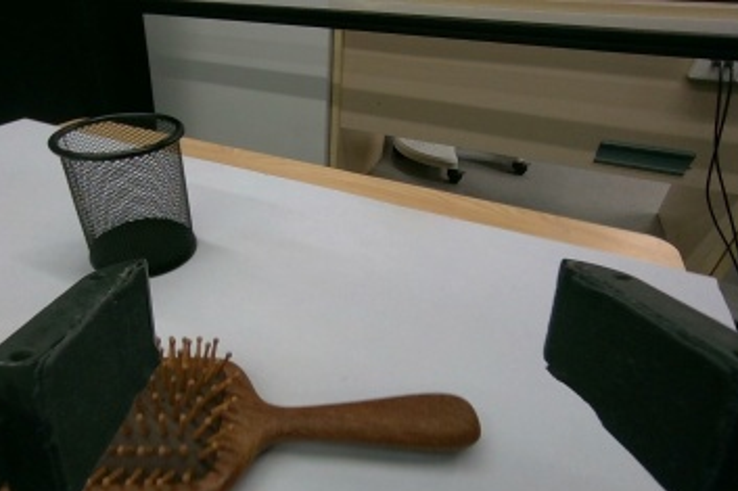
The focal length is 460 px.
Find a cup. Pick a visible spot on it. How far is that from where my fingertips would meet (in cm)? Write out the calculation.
Where the fingertips would meet: at (344, 276), depth: about 11.2 cm
Cup: at (132, 189), depth: about 30.3 cm
Forward = object depth - fingertip depth = 30.3 - 11.2 = 19.1 cm
Right of the fingertips: about -12.6 cm
Down from the fingertips: about -4.7 cm
Straight-line distance = sqrt(forward^2 + right^2 + down^2) = sqrt(19.1^2 + (-12.6)^2 + (-4.7)^2) = 23.4 cm
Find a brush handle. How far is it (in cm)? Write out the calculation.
Location: (427, 423)
Opposite edges: (266, 423), (477, 423)
Size in the image = 477 - 266 = 211 px
Actual size: about 10.2 cm
Distance = focal length * actual size / size in the image = 460 * 10.2 / 211 = 22.2 cm
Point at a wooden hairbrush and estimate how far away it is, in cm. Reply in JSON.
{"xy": [199, 425], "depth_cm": 20.8}
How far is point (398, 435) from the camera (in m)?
0.215
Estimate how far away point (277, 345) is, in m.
0.281
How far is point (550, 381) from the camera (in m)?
0.259
